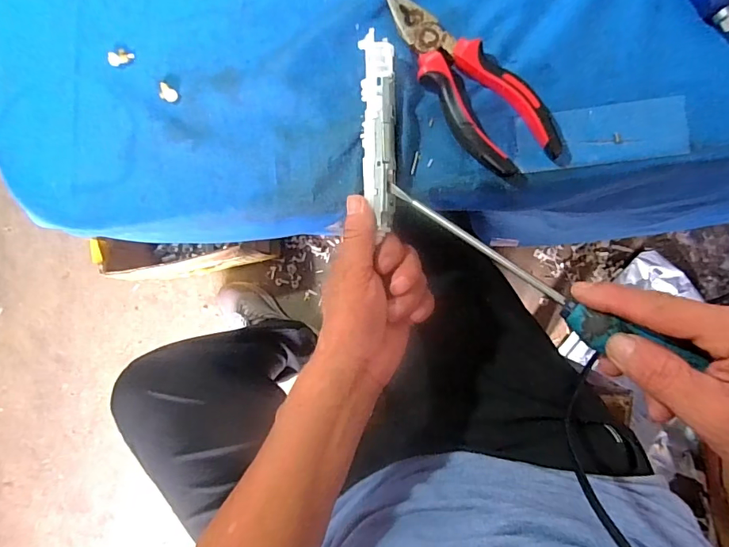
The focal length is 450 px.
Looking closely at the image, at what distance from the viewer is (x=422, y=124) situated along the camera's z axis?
1.110 feet

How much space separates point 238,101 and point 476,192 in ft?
0.654

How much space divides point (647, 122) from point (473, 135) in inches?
4.78

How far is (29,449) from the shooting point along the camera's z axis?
106.9 cm

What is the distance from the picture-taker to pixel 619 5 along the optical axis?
319mm

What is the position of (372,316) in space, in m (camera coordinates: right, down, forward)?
(0.005, 0.029, 0.302)

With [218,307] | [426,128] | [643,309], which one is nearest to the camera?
[643,309]

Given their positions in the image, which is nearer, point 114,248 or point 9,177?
point 9,177

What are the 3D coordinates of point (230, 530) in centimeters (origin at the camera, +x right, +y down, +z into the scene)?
(-8.5, 16.4, 28.8)

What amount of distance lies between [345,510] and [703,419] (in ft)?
0.985

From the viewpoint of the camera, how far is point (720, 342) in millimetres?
211

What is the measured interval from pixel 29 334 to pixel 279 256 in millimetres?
653

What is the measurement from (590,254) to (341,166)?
73.8cm

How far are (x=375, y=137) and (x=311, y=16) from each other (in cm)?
12.0

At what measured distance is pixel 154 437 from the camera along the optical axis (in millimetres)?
490

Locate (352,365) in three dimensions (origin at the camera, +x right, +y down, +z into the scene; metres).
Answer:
(-0.008, 0.061, 0.301)

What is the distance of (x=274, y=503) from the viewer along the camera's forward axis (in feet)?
0.945

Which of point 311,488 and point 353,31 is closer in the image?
point 311,488

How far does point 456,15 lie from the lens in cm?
33.8

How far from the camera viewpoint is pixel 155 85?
37.2 centimetres

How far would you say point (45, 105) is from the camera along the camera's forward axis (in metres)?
0.384

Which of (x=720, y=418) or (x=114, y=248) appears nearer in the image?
(x=720, y=418)

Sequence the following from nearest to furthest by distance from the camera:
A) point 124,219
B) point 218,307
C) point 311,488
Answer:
point 311,488 → point 124,219 → point 218,307
